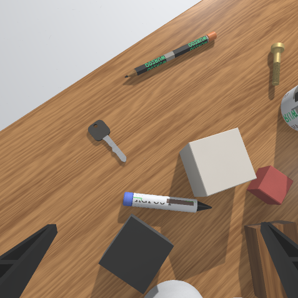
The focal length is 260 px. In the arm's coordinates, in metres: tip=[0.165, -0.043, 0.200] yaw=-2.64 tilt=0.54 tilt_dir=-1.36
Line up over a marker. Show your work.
Marker: pixel (163, 203)
Going straight down, the gripper lands at: (145, 212)
Offset right in the image ≈ 0.016 m
Offset up in the image ≈ 0.010 m
Image right, in the arm's axes = (cos(yaw), sin(yaw)) = (cos(-2.64), sin(-2.64)) = (-0.877, -0.481)
Image up, in the arm's axes = (-sin(yaw), cos(yaw)) = (0.481, -0.877)
Move = offset right × image right + offset up × image up = 0.016 × (-0.877, -0.481) + 0.010 × (0.481, -0.877) = (-0.009, -0.016) m
New position = tip + move = (0.165, -0.043) + (-0.009, -0.016) = (0.156, -0.059) m
Distance to move = √((-0.009)² + (-0.016)²) = 0.018 m
Lined up already (within 0.02 m)? 0.018 < 0.02, so yes
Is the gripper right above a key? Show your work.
Key: pixel (103, 135)
Going straight down, the gripper lands at: (145, 212)
Offset right in the image ≈ -0.044 m
Offset up in the image ≈ 0.076 m
Image right, in the arm's axes = (cos(yaw), sin(yaw)) = (cos(-2.64), sin(-2.64)) = (-0.877, -0.481)
Image up, in the arm's axes = (-sin(yaw), cos(yaw)) = (0.481, -0.877)
Move = offset right × image right + offset up × image up = -0.044 × (-0.877, -0.481) + 0.076 × (0.481, -0.877) = (0.075, -0.045) m
New position = tip + move = (0.165, -0.043) + (0.075, -0.045) = (0.240, -0.088) m
Distance to move = √(0.075² + (-0.045)²) = 0.087 m
Lined up (within 0.02 m)? 0.087 ≥ 0.02, so no
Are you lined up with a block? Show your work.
Block: pixel (136, 253)
Going straight down, the gripper lands at: (145, 212)
Offset right in the image ≈ -0.008 m
Offset up in the image ≈ -0.030 m
Image right, in the arm's axes = (cos(yaw), sin(yaw)) = (cos(-2.64), sin(-2.64)) = (-0.877, -0.481)
Image up, in the arm's axes = (-sin(yaw), cos(yaw)) = (0.481, -0.877)
Move = offset right × image right + offset up × image up = -0.008 × (-0.877, -0.481) + (-0.030) × (0.481, -0.877) = (-0.007, 0.030) m
New position = tip + move = (0.165, -0.043) + (-0.007, 0.030) = (0.158, -0.013) m
Distance to move = √((-0.007)² + 0.030²) = 0.031 m
Lined up (within 0.02 m)? 0.031 ≥ 0.02, so no
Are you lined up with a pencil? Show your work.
Pencil: pixel (172, 54)
Going straight down, the gripper lands at: (145, 212)
Offset right in the image ≈ 0.027 m
Offset up in the image ≈ 0.169 m
Image right, in the arm's axes = (cos(yaw), sin(yaw)) = (cos(-2.64), sin(-2.64)) = (-0.877, -0.481)
Image up, in the arm's axes = (-sin(yaw), cos(yaw)) = (0.481, -0.877)
Move = offset right × image right + offset up × image up = 0.027 × (-0.877, -0.481) + 0.169 × (0.481, -0.877) = (0.058, -0.161) m
New position = tip + move = (0.165, -0.043) + (0.058, -0.161) = (0.223, -0.204) m
Distance to move = √(0.058² + (-0.161)²) = 0.171 m
Lined up (within 0.02 m)? 0.171 ≥ 0.02, so no
